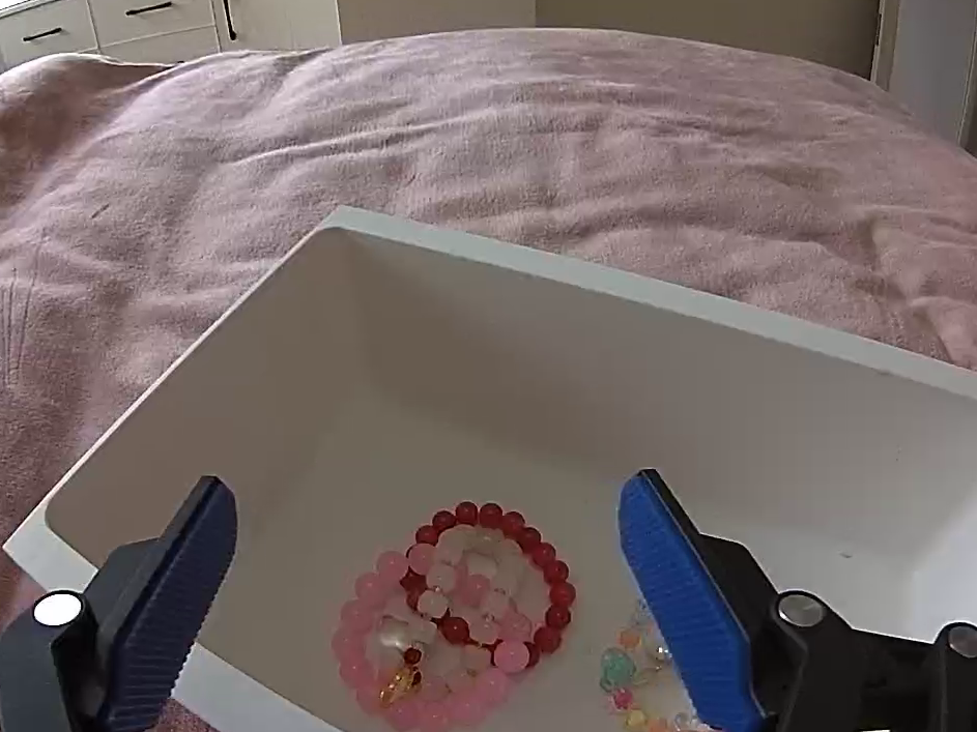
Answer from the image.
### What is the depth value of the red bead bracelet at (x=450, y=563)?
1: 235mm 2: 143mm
1: 235mm

